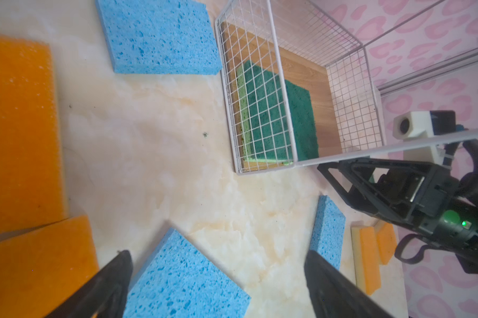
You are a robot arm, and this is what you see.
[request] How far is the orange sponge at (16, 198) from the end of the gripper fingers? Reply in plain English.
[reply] From the end effector fingertips to the orange sponge at (16, 198) it is 12.2 cm.
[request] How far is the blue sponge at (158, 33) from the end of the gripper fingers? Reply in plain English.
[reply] From the end effector fingertips to the blue sponge at (158, 33) it is 19.5 cm.
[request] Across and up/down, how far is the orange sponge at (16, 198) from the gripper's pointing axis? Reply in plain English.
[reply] The alignment correction needed for the orange sponge at (16, 198) in the gripper's own frame is 11.8 cm to the left and 2.1 cm up.
